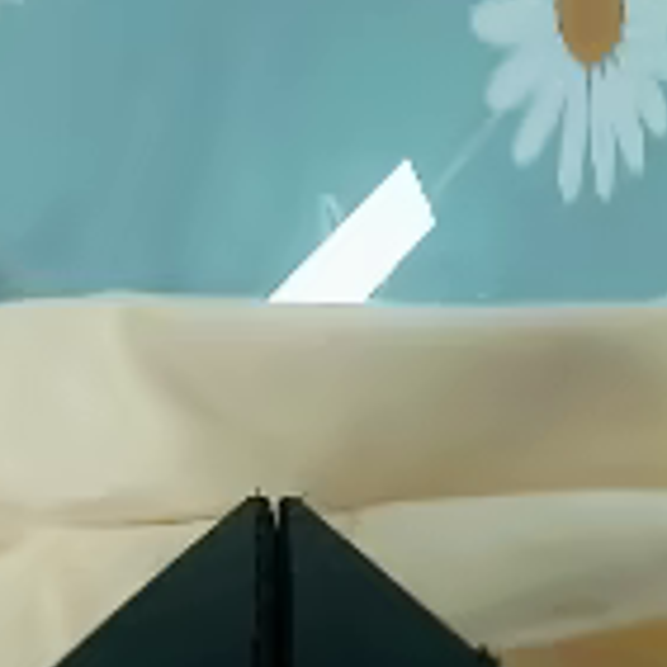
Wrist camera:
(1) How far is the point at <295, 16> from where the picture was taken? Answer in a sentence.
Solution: The range from the camera to the point at <295, 16> is 29.7 cm.
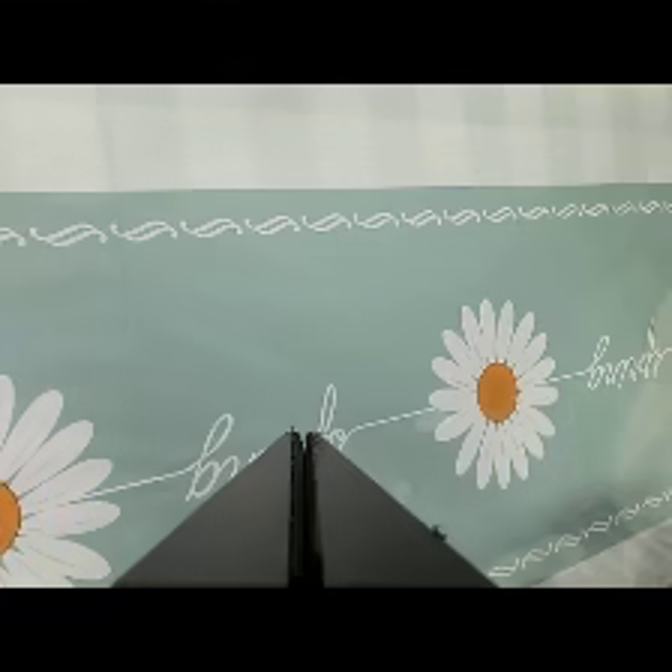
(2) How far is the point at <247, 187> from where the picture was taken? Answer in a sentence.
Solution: The range from the camera to the point at <247, 187> is 36.4 cm.
